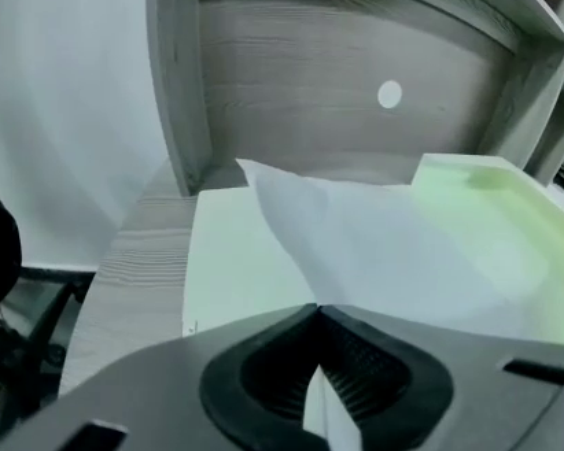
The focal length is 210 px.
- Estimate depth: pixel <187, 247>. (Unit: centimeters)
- around 19.5 centimeters
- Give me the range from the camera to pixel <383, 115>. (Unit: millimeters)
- around 305 millimeters
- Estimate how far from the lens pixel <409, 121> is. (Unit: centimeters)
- around 31.2 centimeters
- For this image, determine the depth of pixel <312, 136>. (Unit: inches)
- around 13.0 inches
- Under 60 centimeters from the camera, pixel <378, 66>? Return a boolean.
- true
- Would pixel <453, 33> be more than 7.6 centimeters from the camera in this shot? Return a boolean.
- true
